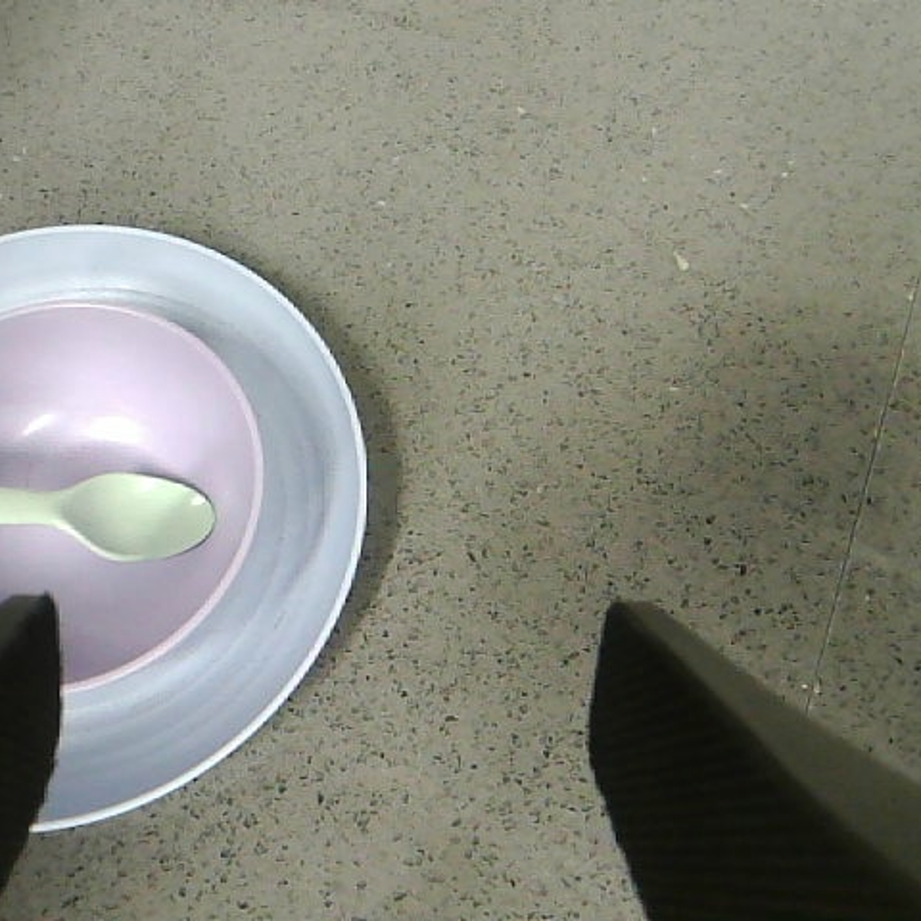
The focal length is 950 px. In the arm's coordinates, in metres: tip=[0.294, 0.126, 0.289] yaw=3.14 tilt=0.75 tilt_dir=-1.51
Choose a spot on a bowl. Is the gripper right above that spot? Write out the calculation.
Bowl: pixel (158, 705)
Where the gripper would land: (362, 749)
Gap right in the picture ≈ -0.068 m
Gap up in the picture ≈ 0.014 m
Picture right, in the arm's axes = (cos(yaw), sin(yaw)) = (cos(3.14), sin(3.14)) = (-1.000, 0.002)
Picture up, in the arm's axes = (-sin(yaw), cos(yaw)) = (-0.002, -1.000)
Move = gap right · picture right + gap up · picture up = -0.068 · (-1.000, 0.002) + 0.014 · (-0.002, -1.000) = (0.068, -0.014) m
Goal = tip + move = (0.294, 0.126) + (0.068, -0.014) = (0.362, 0.112) m
Length of the move = √(0.068² + (-0.014)²) = 0.069 m
Lined up (within 0.02 m)? 0.069 ≥ 0.02, so no
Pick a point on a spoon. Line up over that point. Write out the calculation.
Spoon: pixel (129, 517)
Where the gripper would land: (362, 749)
Gap right in the picture ≈ -0.082 m
Gap up in the picture ≈ 0.076 m
Picture right, in the arm's axes = (cos(yaw), sin(yaw)) = (cos(3.14), sin(3.14)) = (-1.000, 0.002)
Picture up, in the arm's axes = (-sin(yaw), cos(yaw)) = (-0.002, -1.000)
Move = gap right · picture right + gap up · picture up = -0.082 · (-1.000, 0.002) + 0.076 · (-0.002, -1.000) = (0.082, -0.076) m
Goal = tip + move = (0.294, 0.126) + (0.082, -0.076) = (0.376, 0.050) m
Length of the move = √(0.082² + (-0.076)²) = 0.112 m
Lined up before the move (within 0.02 m)? 0.112 ≥ 0.02, so no
